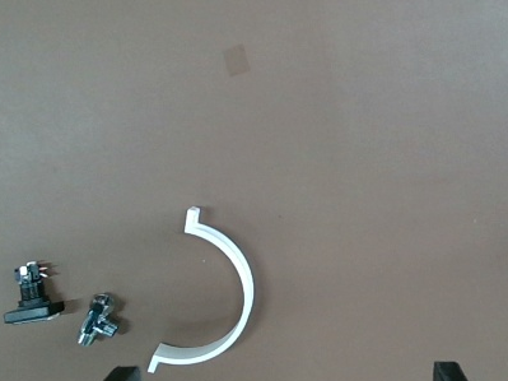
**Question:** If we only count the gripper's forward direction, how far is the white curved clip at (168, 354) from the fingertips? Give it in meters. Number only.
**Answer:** 0.383

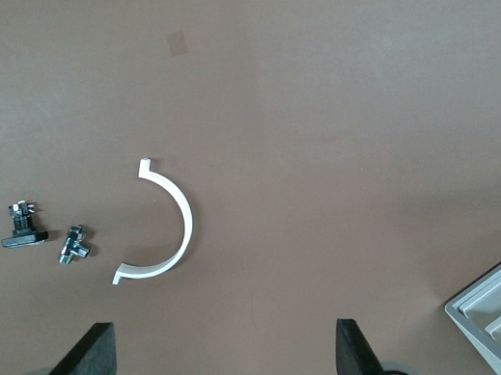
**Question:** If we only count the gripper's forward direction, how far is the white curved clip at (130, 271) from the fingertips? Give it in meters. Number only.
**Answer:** 0.388

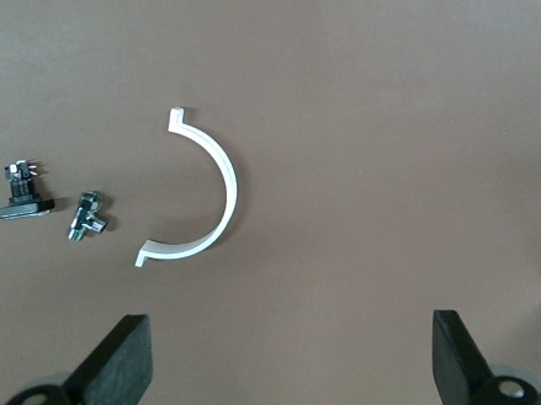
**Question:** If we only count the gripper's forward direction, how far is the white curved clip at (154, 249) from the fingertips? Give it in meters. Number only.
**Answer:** 0.394

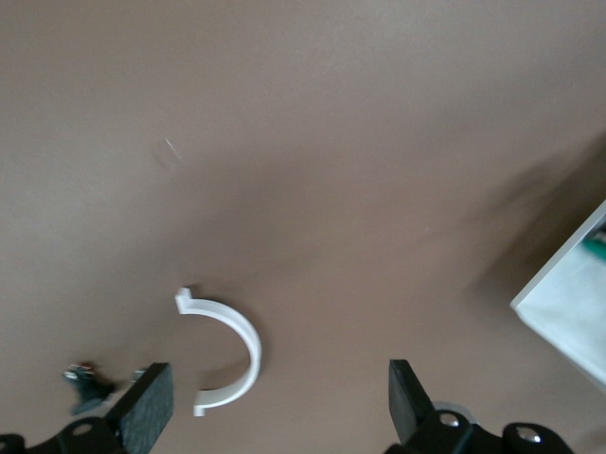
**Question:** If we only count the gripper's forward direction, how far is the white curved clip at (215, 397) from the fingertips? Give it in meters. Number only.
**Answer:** 0.333

